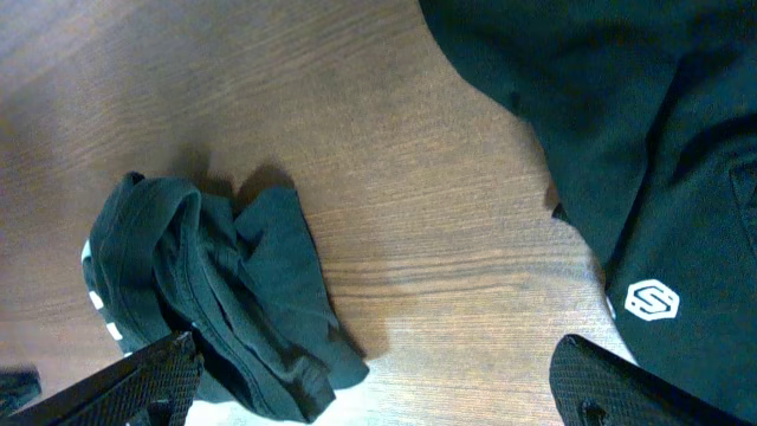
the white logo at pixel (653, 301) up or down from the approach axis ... down
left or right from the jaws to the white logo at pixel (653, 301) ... right
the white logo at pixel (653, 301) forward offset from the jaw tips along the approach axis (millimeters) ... 87
